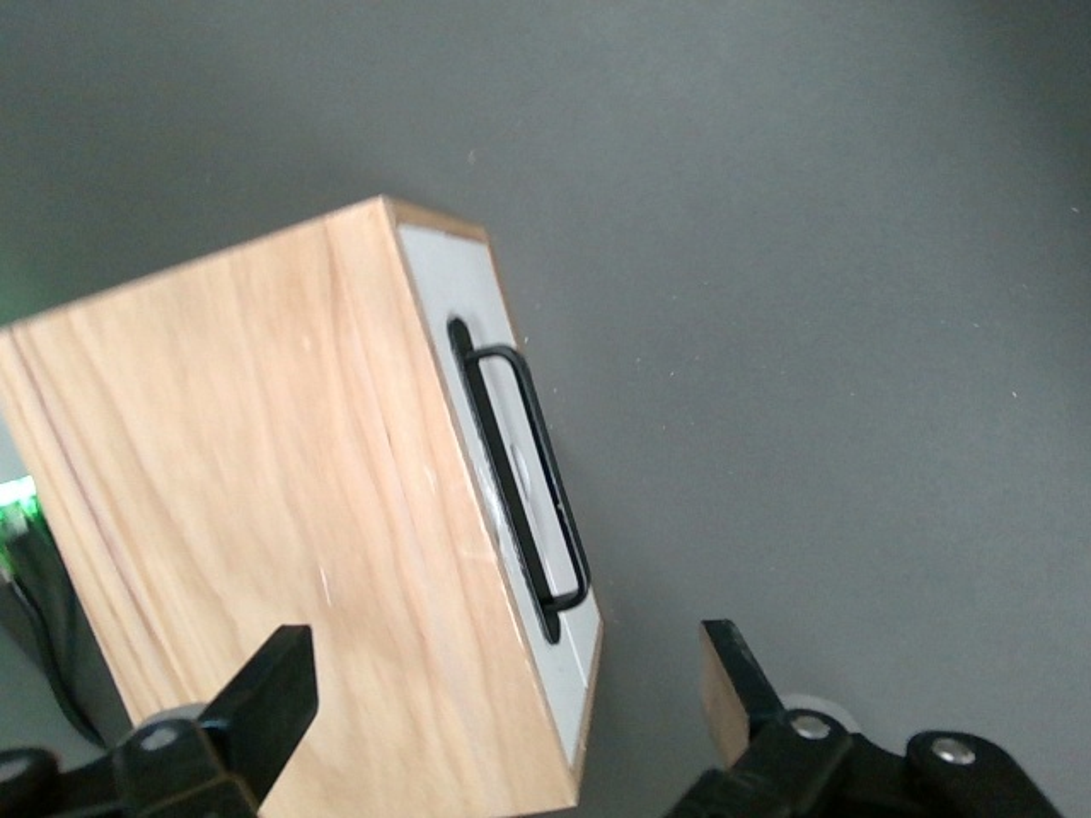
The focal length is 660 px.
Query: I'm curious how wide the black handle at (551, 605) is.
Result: 3.5 centimetres
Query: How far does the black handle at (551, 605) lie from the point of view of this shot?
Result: 39.7 centimetres
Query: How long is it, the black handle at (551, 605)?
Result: 16.6 centimetres
